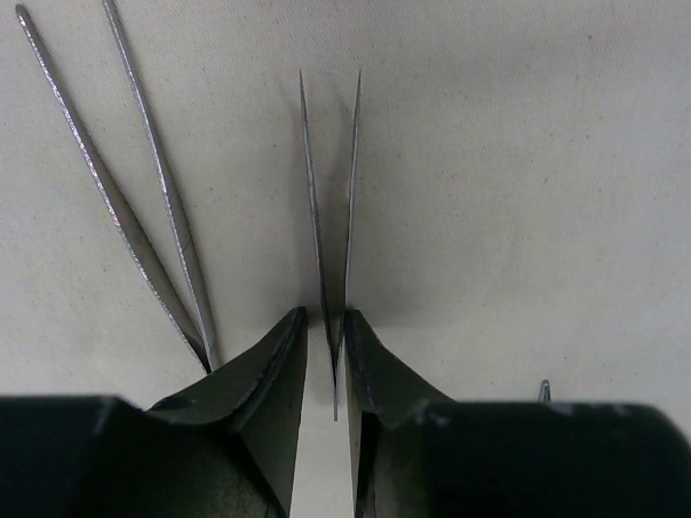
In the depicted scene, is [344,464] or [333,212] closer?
[333,212]

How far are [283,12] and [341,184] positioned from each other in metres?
0.044

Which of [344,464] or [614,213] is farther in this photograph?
[344,464]

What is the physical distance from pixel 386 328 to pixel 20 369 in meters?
0.134

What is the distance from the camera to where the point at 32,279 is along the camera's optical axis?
0.141 metres

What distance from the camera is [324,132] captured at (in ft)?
0.386

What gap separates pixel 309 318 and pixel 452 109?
0.077 m

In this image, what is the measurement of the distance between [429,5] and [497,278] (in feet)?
0.260

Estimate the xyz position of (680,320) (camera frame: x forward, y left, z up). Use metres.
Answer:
(0.148, -0.111, -0.020)

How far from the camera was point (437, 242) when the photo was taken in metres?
0.134

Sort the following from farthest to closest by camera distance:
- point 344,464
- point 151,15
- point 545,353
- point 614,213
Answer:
point 344,464
point 545,353
point 614,213
point 151,15

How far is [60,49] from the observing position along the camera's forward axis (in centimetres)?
10.8

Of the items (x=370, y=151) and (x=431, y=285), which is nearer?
(x=370, y=151)

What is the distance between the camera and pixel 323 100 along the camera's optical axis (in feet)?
0.373

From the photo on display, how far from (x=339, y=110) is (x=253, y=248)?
0.158 feet

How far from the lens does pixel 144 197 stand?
12.7cm

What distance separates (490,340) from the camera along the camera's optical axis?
15.3 cm

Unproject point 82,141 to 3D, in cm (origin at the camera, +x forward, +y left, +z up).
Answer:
(11.6, 6.8, 3.1)

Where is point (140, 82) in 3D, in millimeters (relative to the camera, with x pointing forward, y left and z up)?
(112, 51, 44)

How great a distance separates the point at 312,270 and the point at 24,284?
9.3cm

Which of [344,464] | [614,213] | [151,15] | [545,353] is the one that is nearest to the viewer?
[151,15]

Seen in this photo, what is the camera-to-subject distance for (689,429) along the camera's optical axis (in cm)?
17.5

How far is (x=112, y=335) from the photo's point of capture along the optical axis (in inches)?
6.00
